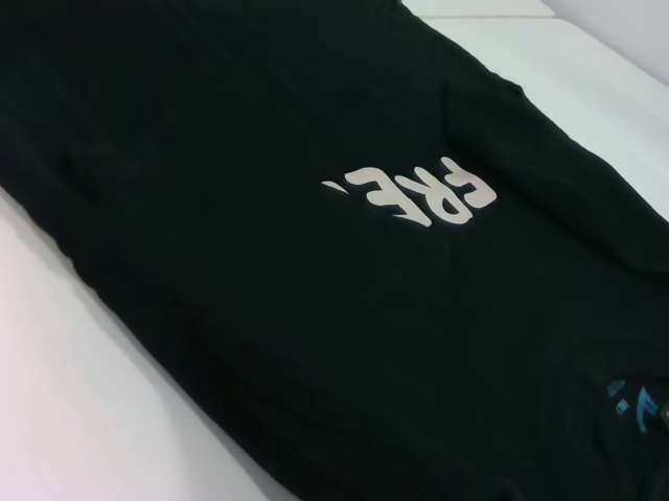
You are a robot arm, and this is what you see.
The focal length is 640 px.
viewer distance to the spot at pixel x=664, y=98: 78.1cm.
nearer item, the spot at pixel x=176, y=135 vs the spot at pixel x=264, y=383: The spot at pixel x=264, y=383.
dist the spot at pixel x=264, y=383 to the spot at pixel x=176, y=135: 16.0cm.
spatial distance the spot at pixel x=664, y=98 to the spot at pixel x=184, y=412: 76.1cm.
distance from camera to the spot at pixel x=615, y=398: 32.2cm.
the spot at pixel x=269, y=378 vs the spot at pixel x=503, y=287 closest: The spot at pixel x=269, y=378.
